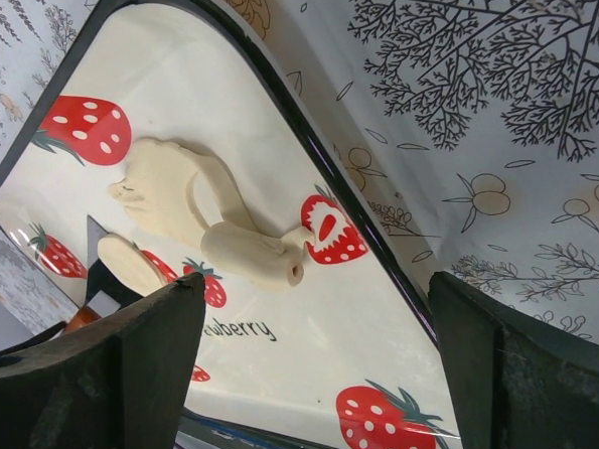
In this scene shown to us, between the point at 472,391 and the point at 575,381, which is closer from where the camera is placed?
the point at 575,381

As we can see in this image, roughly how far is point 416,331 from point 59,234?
25.0 cm

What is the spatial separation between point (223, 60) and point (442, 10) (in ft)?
0.224

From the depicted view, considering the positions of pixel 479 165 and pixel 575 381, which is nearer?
pixel 575 381

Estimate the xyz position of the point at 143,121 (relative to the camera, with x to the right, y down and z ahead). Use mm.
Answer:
(-64, -42, 181)

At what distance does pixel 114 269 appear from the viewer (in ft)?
0.937

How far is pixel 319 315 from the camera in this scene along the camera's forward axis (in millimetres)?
208

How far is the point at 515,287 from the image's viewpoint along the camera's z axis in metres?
0.143

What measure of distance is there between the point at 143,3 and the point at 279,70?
4.5 cm

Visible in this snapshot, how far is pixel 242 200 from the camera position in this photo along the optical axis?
7.15 inches

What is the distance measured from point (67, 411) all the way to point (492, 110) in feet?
0.370

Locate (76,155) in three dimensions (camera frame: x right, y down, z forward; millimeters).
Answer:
(-114, -35, 226)

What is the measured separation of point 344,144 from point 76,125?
13.6cm

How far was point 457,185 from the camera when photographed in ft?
0.428

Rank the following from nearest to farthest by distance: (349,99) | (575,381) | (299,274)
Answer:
(575,381)
(349,99)
(299,274)

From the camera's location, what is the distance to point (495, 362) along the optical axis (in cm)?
9.1

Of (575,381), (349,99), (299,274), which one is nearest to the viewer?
(575,381)

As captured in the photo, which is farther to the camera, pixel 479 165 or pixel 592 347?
pixel 479 165

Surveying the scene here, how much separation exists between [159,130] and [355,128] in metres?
0.087

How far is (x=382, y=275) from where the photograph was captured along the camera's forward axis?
0.166 m

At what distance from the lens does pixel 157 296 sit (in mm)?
116

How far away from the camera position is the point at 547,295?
0.452 feet

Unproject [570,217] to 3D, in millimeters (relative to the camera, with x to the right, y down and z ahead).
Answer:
(76, -2, 117)
